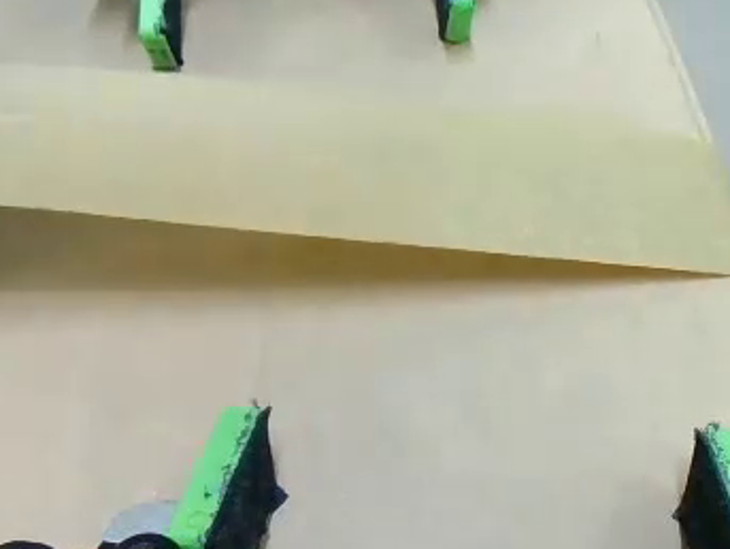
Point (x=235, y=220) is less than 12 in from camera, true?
yes
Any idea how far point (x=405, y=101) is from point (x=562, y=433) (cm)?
10.3 cm
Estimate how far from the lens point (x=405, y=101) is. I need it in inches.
8.3 in
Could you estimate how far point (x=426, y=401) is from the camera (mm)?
164 mm
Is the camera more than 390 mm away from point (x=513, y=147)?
no
